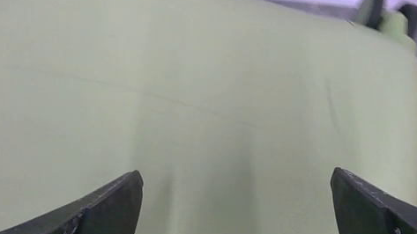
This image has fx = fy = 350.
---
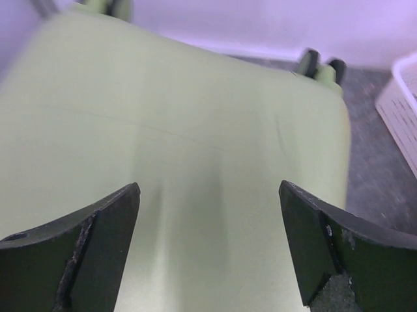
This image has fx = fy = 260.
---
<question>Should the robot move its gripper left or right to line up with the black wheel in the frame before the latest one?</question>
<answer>Right.</answer>
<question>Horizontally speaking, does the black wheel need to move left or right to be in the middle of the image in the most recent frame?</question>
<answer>Left.</answer>
